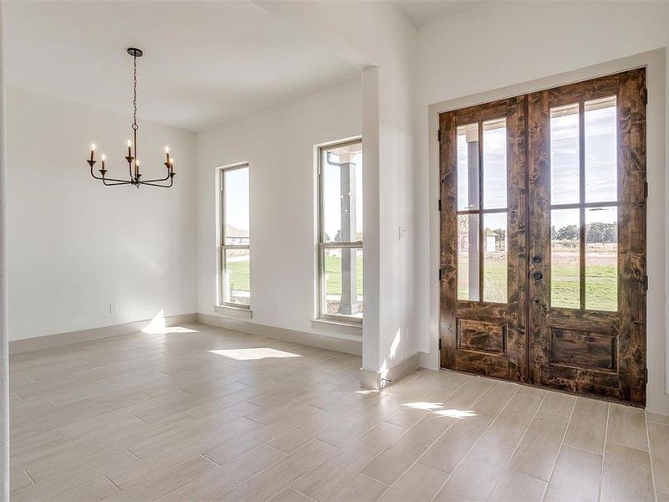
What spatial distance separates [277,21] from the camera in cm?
329

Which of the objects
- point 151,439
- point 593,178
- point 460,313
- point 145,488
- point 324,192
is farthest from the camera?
point 324,192

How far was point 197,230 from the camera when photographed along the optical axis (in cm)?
653

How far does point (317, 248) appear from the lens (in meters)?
4.90

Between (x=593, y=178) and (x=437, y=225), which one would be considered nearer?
(x=593, y=178)

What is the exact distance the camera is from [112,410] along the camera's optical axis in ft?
9.52

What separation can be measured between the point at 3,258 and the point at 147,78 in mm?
3946

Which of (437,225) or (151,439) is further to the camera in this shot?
(437,225)

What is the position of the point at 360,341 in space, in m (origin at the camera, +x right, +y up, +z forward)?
(0.30, -1.05, 4.39)

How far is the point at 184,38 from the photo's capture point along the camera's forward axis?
3547 millimetres

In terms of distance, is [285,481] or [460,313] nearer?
[285,481]

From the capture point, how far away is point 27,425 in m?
2.64

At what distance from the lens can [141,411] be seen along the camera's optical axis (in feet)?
9.44

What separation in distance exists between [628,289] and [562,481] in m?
1.60

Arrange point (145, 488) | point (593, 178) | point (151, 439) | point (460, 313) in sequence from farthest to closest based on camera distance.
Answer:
point (460, 313) → point (593, 178) → point (151, 439) → point (145, 488)

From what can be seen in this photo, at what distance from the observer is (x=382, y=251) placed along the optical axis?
10.7 feet

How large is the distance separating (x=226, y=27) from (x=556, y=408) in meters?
4.10

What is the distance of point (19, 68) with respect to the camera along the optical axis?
159 inches

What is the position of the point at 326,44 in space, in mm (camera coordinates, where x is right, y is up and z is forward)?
(-58, 1534, 2838)

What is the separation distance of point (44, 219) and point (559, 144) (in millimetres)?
5709

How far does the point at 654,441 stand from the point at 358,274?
2997mm

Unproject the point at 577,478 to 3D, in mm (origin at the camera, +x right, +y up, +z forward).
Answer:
(1241, -1164, 1945)

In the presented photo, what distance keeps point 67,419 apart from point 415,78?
4.11 metres
